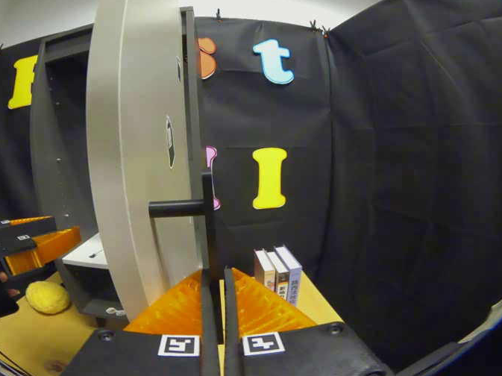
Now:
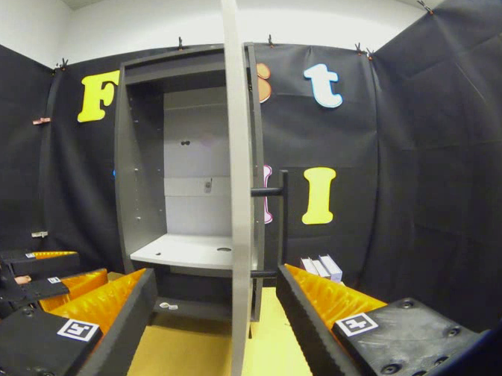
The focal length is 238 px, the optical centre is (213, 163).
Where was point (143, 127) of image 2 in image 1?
[68, 110]
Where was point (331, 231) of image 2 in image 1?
[284, 216]
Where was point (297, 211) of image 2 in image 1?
[247, 195]
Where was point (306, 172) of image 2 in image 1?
[255, 153]
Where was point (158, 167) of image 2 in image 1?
[83, 156]
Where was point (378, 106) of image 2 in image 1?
[332, 84]
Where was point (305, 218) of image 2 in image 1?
[256, 203]
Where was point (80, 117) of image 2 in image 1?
[10, 104]
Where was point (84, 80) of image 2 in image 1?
[17, 63]
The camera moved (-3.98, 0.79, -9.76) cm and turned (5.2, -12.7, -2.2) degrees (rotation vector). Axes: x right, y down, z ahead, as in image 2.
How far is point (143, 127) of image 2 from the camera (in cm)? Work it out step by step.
In image 1: (68, 110)
Lens distortion: too large to triangulate
Estimated depth ≈ 75.3 cm
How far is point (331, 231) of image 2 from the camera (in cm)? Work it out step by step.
In image 1: (284, 216)
Lens distortion: too large to triangulate
Estimated depth ≈ 105.3 cm
